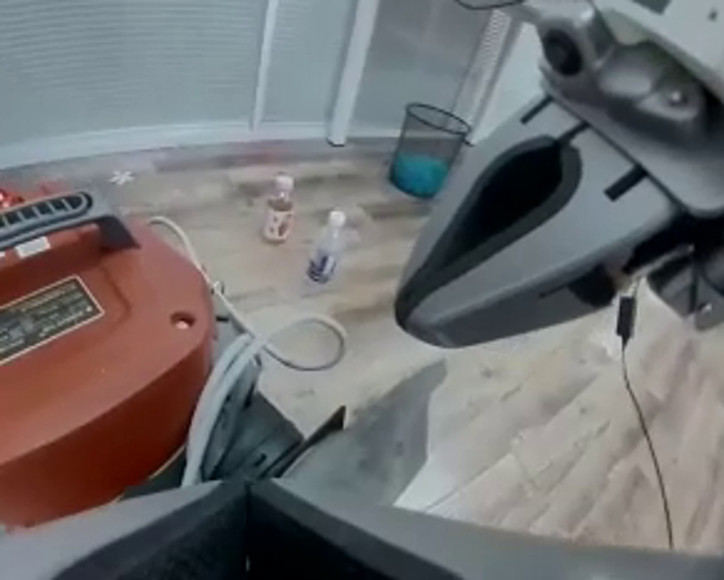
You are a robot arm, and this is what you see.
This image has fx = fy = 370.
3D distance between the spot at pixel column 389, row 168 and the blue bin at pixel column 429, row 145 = 22.9 cm.
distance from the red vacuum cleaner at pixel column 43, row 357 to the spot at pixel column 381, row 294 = 81.3 cm.
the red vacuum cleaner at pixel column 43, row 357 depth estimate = 12.4 cm.
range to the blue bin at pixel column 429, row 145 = 126.4 cm.
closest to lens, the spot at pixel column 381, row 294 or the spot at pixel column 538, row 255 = The spot at pixel column 538, row 255.
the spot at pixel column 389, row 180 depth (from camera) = 138.3 cm.
